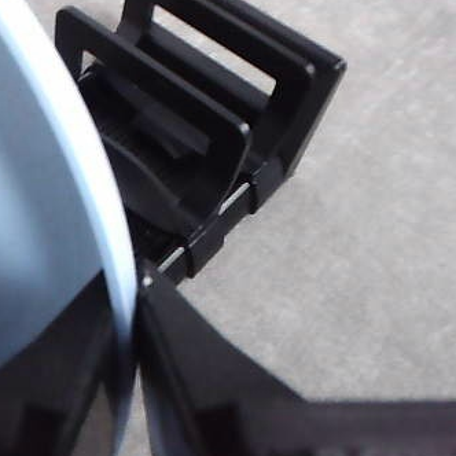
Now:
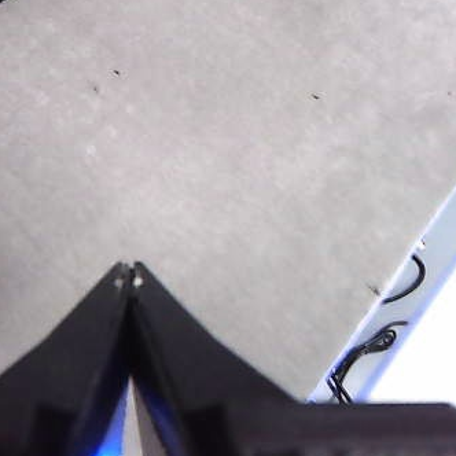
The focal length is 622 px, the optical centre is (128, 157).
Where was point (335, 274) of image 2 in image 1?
out of view
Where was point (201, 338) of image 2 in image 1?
on the gripper
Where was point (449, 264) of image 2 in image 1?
out of view
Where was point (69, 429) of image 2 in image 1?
on the gripper
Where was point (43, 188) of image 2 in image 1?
out of view
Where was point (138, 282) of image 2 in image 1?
on the gripper
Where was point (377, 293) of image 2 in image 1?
out of view
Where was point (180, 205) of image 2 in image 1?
out of view
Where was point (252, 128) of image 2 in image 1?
out of view
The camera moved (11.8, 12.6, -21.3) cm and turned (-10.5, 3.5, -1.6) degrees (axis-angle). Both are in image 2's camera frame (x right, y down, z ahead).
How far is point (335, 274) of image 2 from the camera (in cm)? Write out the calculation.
Match in image 1: out of view, so can't triangulate
Estimated depth: about 44.1 cm
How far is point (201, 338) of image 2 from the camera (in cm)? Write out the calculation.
Match in image 1: it moves with the camera, so can't triangulate
Estimated depth: about 9.6 cm
